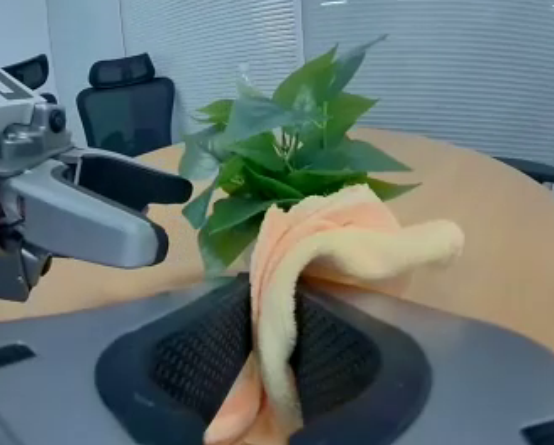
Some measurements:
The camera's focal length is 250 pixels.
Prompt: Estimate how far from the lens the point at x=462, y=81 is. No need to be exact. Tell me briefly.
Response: It's roughly 715 mm from the lens.

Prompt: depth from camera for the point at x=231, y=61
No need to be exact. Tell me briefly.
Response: The camera is 967 mm from the point at x=231, y=61.

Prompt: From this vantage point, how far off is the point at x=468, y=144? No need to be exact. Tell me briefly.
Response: Roughly 826 mm.

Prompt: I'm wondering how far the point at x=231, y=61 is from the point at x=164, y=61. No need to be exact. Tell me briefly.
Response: 432 mm

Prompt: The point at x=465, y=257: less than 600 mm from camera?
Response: Yep.

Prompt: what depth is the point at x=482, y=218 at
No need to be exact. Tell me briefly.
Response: Depth: 334 mm.

